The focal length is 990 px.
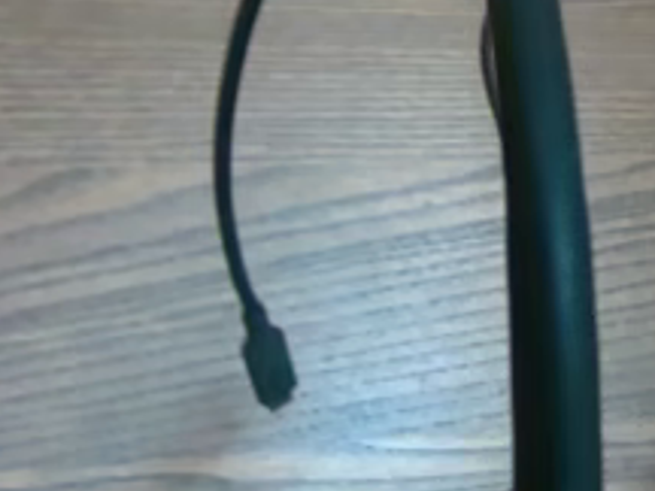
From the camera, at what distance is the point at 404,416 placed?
419 millimetres

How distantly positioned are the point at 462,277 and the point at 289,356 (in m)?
0.081

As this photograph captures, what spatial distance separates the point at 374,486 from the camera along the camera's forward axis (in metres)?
0.412

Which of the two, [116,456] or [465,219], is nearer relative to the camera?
[116,456]

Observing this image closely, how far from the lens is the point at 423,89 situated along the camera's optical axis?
1.488ft

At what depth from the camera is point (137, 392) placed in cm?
41.4

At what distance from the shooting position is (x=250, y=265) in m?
0.429

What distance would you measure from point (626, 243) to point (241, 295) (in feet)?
0.570

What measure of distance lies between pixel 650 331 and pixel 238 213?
0.623 feet

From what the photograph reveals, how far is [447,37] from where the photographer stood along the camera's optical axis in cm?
46.1

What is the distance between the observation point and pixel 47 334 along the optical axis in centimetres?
41.7

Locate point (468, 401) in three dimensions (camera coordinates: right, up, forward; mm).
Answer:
(61, -67, 422)

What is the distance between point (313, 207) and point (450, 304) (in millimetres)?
72

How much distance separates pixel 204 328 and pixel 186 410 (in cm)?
3.3

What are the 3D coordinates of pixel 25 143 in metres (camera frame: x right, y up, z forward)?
(-0.117, 0.042, 0.434)

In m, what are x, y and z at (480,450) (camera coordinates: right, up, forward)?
(0.066, -0.087, 0.418)

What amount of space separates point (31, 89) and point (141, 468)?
0.160 m

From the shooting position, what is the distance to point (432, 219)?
0.440 meters

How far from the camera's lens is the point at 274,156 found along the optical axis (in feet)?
1.445
